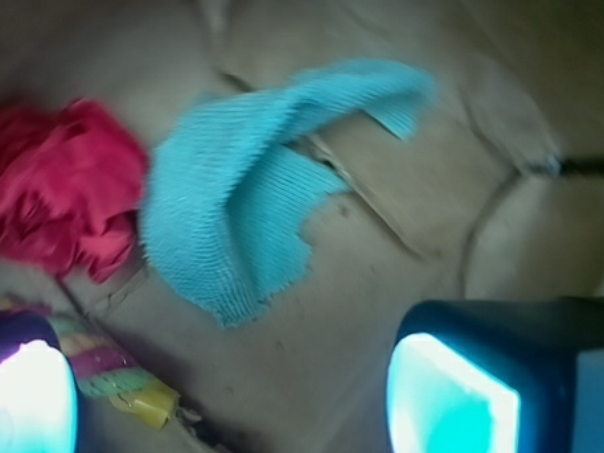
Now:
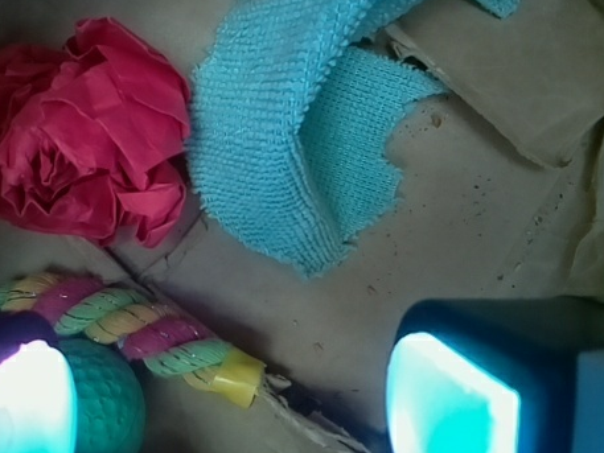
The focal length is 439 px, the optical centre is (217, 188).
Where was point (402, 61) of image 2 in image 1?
[319, 162]
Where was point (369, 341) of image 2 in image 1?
[273, 390]
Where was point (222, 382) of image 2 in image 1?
[141, 405]
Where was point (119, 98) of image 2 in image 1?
[93, 161]
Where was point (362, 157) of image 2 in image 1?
[281, 233]
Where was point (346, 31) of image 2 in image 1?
[267, 138]
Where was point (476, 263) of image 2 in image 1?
[367, 332]
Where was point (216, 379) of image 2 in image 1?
[135, 402]
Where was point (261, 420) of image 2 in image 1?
[171, 449]
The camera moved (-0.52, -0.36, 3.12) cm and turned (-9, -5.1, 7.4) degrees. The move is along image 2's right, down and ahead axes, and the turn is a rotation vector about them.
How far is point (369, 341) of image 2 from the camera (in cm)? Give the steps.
Same point in image 1: (273, 390)
Lens distortion: small
With the camera's turn undone = (273, 390) rotated by (9, 5.1, -7.4) degrees = (329, 303)
Parallax in x = 329 - 369 = -40 px
Pixels from centre = 329 - 217 = 112 px
Depth = (focal length * move right - pixels from centre * move ahead) / parallax = (439 * (-0.52) - 112 * 3.12) / (-40) = (-228.28 - 349.44) / (-40) = -577.72 / (-40) = 14.4 cm
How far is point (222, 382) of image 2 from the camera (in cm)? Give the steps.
Same point in image 1: (141, 405)
Lens distortion: small
With the camera's turn undone = (141, 405) rotated by (9, 5.1, -7.4) degrees = (206, 328)
Parallax in y = 328 - 382 = -54 px
Pixels from centre = 328 - 188 = 140 px
Depth = (focal length * move down - pixels from centre * move ahead) / parallax = (439 * (-0.36) - 140 * 3.12) / (-54) = (-158.04 - 436.8) / (-54) = -594.84 / (-54) = 11.0 cm
